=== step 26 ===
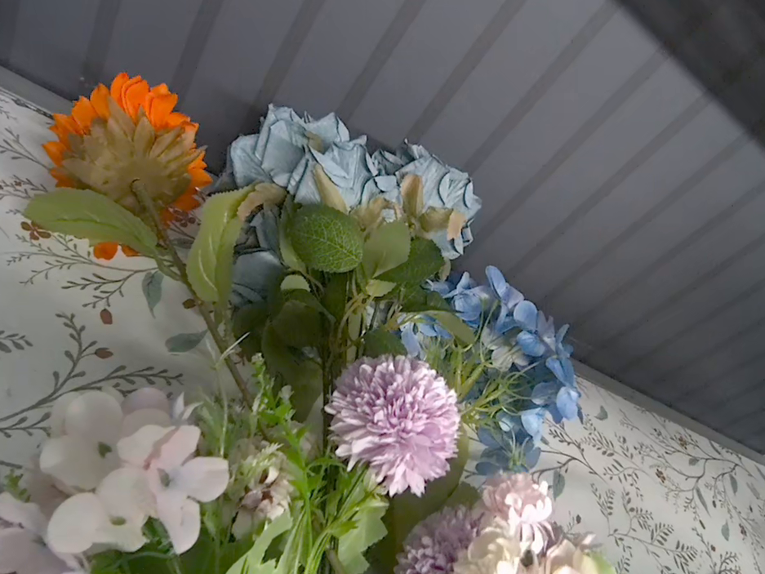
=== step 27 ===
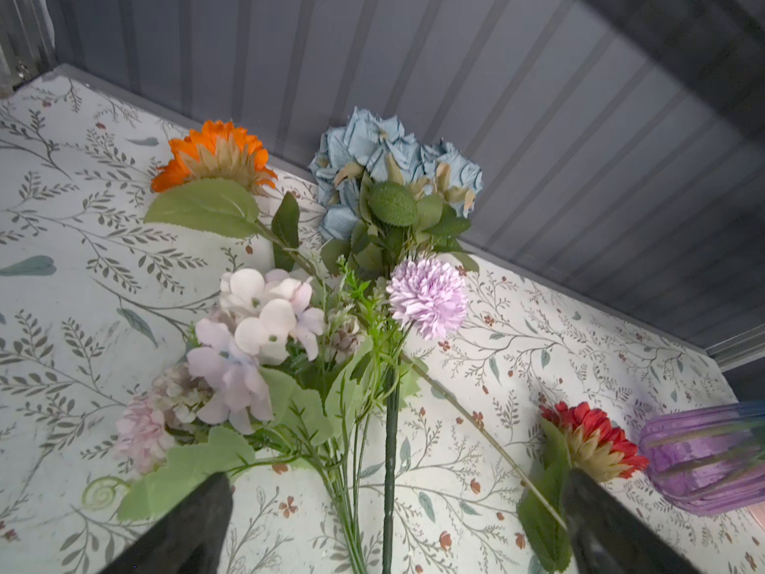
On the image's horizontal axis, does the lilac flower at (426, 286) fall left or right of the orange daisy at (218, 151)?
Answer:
Right.
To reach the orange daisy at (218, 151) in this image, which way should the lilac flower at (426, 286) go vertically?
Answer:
Up.
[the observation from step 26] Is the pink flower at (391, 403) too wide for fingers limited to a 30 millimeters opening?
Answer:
Yes.
